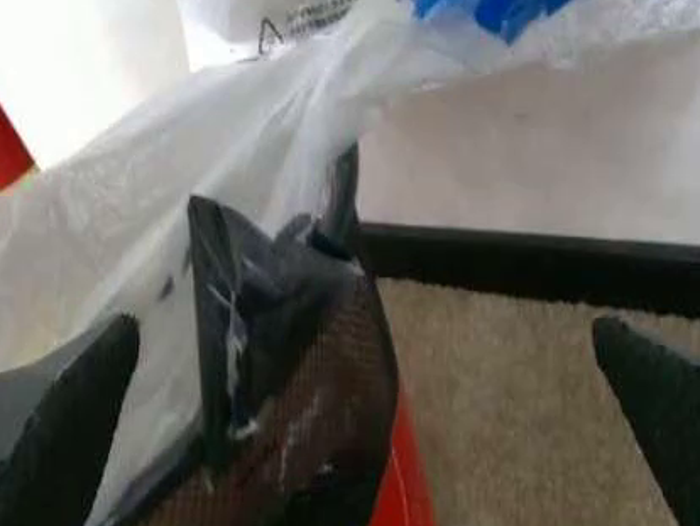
* **nearer the camera, the spot at pixel (464, 229) or the spot at pixel (491, 445):** spot at pixel (491, 445)
* **estimated depth of the spot at pixel (661, 44) (cm):** 34.4
* **d(the spot at pixel (489, 276), the spot at pixel (617, 0)) (cm):** 23.4
